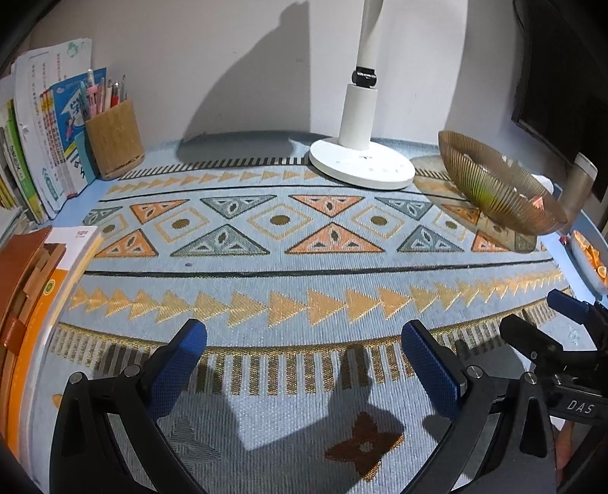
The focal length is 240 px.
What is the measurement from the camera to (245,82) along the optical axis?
12.14 inches

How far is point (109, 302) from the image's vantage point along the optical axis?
0.444ft

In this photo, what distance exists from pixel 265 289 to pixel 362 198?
0.16 m

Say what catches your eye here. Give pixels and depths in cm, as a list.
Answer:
- tan cylindrical pen holder (114, 144): 25.4 cm

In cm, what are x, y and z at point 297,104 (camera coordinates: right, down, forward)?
(-1.1, -24.3, 34.5)

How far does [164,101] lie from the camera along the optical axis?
0.993 feet

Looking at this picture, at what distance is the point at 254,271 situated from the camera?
0.17 meters

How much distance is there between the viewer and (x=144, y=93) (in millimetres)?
281

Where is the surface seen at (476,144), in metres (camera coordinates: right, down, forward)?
(0.344, -0.207, 0.341)

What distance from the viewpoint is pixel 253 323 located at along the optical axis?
0.465ft

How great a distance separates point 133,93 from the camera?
0.893ft

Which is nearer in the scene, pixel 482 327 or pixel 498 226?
pixel 482 327

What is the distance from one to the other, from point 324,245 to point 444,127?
39.8 centimetres

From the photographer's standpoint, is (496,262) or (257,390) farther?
(496,262)

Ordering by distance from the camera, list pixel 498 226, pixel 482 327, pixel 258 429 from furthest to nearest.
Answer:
pixel 498 226
pixel 482 327
pixel 258 429

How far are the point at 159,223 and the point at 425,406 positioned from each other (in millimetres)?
272

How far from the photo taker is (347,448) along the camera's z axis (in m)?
0.09

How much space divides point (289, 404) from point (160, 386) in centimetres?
7.4
